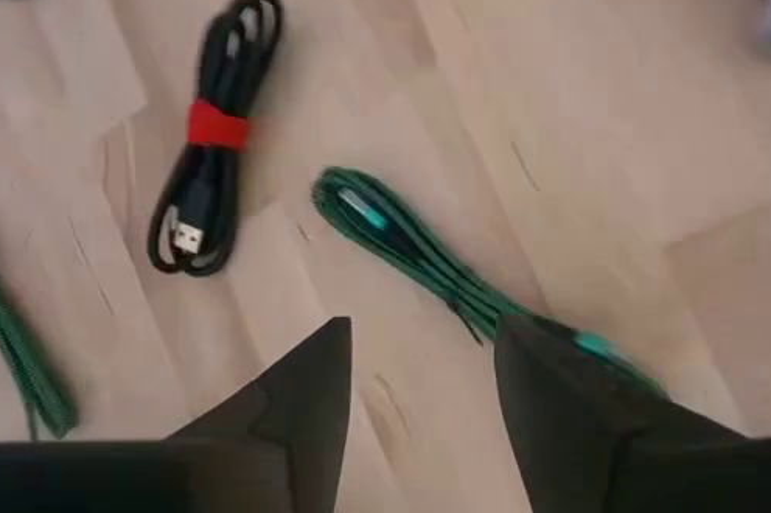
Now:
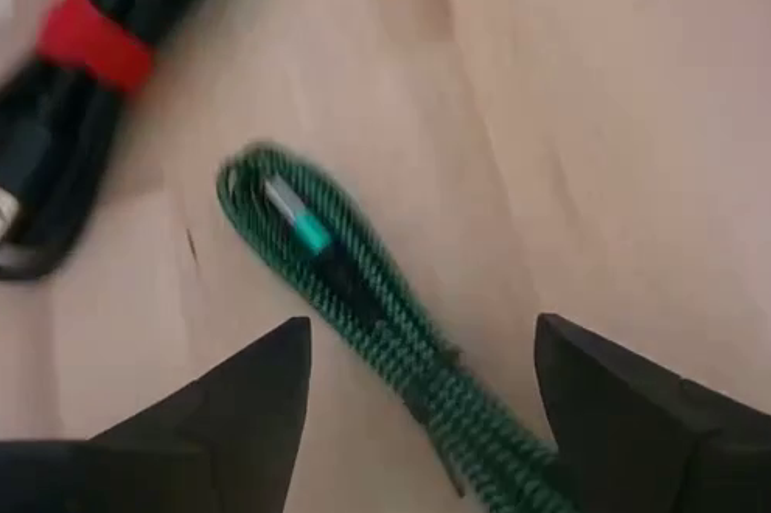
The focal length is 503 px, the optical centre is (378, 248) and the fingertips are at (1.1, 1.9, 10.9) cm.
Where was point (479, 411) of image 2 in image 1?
[489, 301]
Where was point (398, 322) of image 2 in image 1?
[434, 259]
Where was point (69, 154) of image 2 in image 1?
[219, 197]
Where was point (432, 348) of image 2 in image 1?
[456, 271]
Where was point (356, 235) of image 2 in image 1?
[401, 215]
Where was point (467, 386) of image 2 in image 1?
[479, 287]
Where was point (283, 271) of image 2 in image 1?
[362, 242]
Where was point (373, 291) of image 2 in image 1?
[418, 246]
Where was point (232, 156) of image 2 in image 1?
[316, 179]
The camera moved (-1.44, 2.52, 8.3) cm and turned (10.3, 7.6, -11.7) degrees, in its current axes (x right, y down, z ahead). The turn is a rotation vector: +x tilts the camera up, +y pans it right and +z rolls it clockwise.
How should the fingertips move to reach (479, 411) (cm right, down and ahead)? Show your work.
In image 1: (489, 301)
Lens distortion: small
With the camera's turn undone = (489, 301) rotated by (-10.3, -7.6, 11.7) degrees = (401, 408)
Disparity in x = 401 - 479 = -78 px
Pixels from centre = 401 - 378 = 23 px
Depth = (focal length * move right - pixels from centre * move ahead) / disparity = (503 * (-1.44) - 23 * 8.3) / (-78) = (-724.32 - 190.9) / (-78) = -915.22 / (-78) = 11.7 cm
Right of the camera = (x - centre x) * depth / focal length = (479 - 378) * 11.7 / 503 = 2.3 cm
Down from the camera = (y - centre y) * depth / focal length = (411 - 248) * 11.7 / 503 = 3.8 cm
Offset = (right, down, depth) - fingertips = (2.3, 3.8, 11.7) - (1.1, 1.9, 10.9) = (1.2, 1.9, 0.8) cm
Between the fingers? no
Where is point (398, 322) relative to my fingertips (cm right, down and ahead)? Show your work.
In image 1: (434, 259)
Lens distortion: small
With the camera's turn undone = (434, 259) rotated by (-10.3, -7.6, 11.7) degrees = (355, 355)
Disparity in x = 355 - 398 = -43 px
Pixels from centre = 355 - 378 = -23 px
Depth = (focal length * move right - pixels from centre * move ahead) / disparity = (503 * (-1.44) - (-23) * 8.3) / (-43) = (-724.32 - (-190.9)) / (-43) = -533.42 / (-43) = 12.4 cm
Right of the camera = (x - centre x) * depth / focal length = (398 - 378) * 12.4 / 503 = 0.5 cm
Down from the camera = (y - centre y) * depth / focal length = (322 - 248) * 12.4 / 503 = 1.8 cm
Offset = (right, down, depth) - fingertips = (0.5, 1.8, 12.4) - (1.1, 1.9, 10.9) = (-0.6, -0.1, 1.5) cm
Between the fingers? maybe
